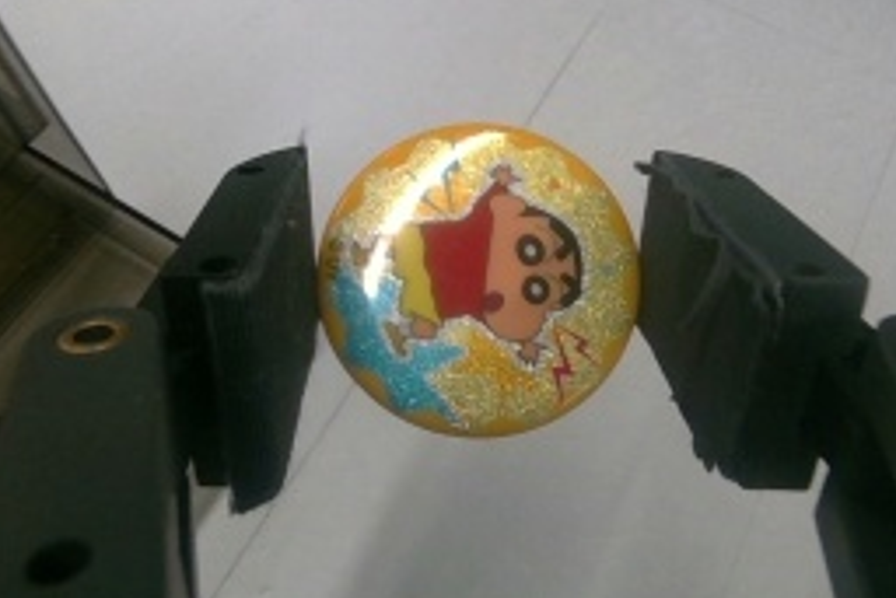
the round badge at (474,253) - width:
3.9 cm
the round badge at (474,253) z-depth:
9.2 cm
